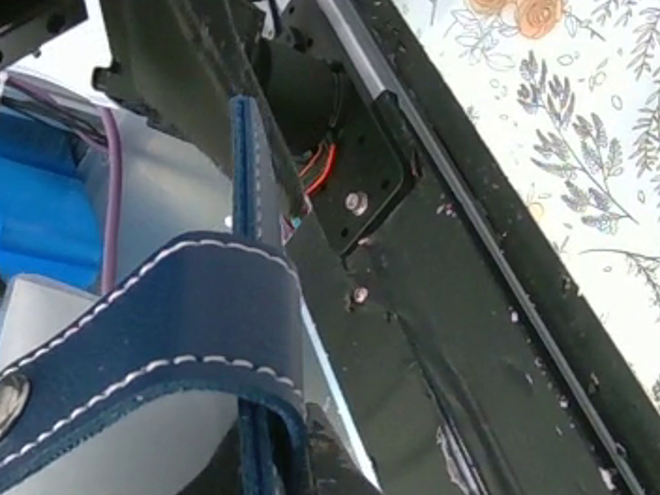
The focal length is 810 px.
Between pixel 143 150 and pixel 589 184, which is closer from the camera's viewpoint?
pixel 589 184

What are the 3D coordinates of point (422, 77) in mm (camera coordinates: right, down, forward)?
(53, -97, 482)

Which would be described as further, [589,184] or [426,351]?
[426,351]

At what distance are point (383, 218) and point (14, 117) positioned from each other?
517 millimetres

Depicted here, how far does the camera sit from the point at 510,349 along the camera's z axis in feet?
1.288

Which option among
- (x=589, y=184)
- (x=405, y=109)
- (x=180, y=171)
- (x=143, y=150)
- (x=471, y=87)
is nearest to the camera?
(x=589, y=184)

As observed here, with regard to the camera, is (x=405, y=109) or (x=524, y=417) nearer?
(x=524, y=417)

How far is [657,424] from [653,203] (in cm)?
9.3

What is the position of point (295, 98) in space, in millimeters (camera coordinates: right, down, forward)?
(-21, -88, 494)

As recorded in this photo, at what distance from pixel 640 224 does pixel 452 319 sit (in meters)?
0.108

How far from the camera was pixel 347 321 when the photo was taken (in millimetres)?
482

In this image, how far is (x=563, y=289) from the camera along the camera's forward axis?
1.252ft

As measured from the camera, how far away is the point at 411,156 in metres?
0.468

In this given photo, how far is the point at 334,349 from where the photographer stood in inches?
19.11

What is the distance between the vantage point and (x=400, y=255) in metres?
0.462

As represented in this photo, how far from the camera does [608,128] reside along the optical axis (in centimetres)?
37.7

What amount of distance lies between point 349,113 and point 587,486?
26.7 cm

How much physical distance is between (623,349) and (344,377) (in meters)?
0.175

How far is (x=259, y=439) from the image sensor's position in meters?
0.108

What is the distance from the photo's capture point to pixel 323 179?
516 millimetres

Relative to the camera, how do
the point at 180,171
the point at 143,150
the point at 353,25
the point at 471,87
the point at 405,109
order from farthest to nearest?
the point at 143,150 > the point at 180,171 > the point at 353,25 > the point at 405,109 > the point at 471,87

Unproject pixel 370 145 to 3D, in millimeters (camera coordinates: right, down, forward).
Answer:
(23, -60, 492)

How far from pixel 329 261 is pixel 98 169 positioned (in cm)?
41.4
